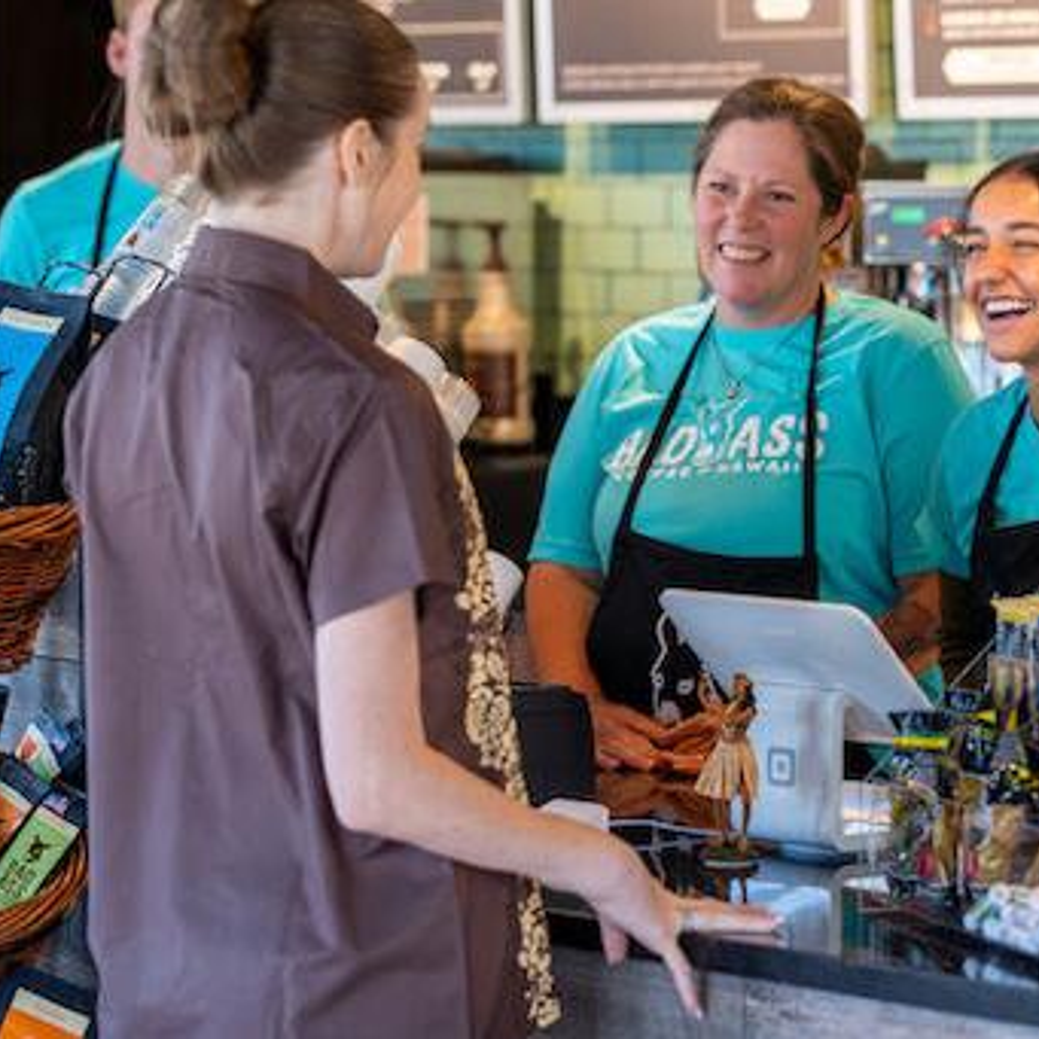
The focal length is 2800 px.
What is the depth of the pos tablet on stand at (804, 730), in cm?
285.9
